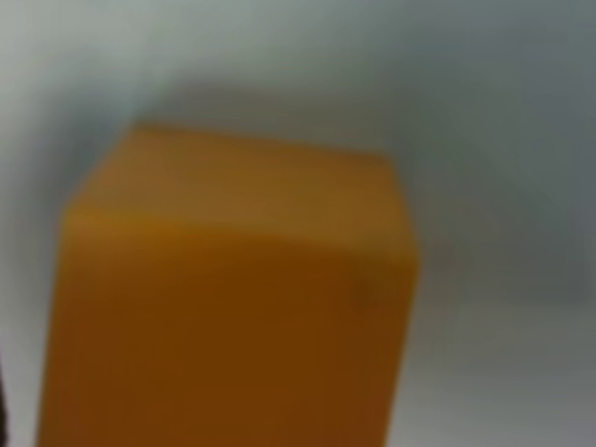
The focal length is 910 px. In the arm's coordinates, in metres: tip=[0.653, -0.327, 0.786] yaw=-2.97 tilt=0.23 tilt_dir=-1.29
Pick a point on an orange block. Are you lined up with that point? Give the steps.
Orange block: at (245, 245)
Going straight down, the gripper lands at: (299, 305)
Error right in the image: about -0.007 m
Error up in the image: about 0.022 m
Image right, in the arm's axes = (cos(yaw), sin(yaw)) = (cos(-2.97), sin(-2.97)) = (-0.985, -0.171)
Image up, in the arm's axes = (-sin(yaw), cos(yaw)) = (0.171, -0.985)
Move = error right * image right + error up * image up = -0.007 * (-0.985, -0.171) + 0.022 * (0.171, -0.985) = (0.011, -0.020) m
Target = tip + move = (0.653, -0.327) + (0.011, -0.020) = (0.664, -0.347) m
Distance to move = sqrt(0.011^2 + (-0.020)^2) = 0.023 m
Lined up (within 0.02 m)? 0.023 >= 0.02, so no
